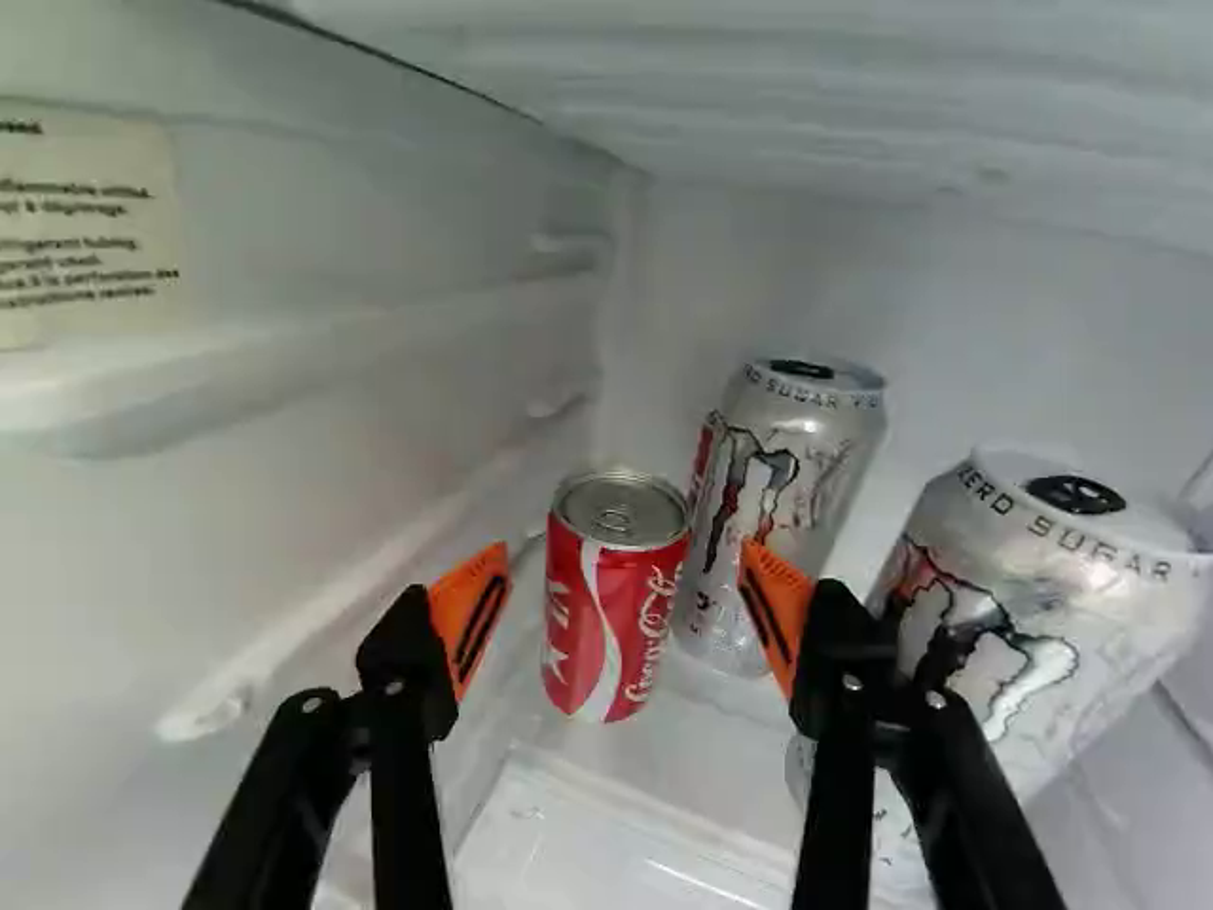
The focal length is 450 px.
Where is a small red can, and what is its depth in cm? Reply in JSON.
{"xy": [616, 522], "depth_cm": 16.4}
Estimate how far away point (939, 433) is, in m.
0.27
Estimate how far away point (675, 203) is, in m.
0.27
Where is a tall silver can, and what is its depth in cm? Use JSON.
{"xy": [789, 444], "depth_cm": 18.2}
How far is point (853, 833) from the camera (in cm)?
8.5
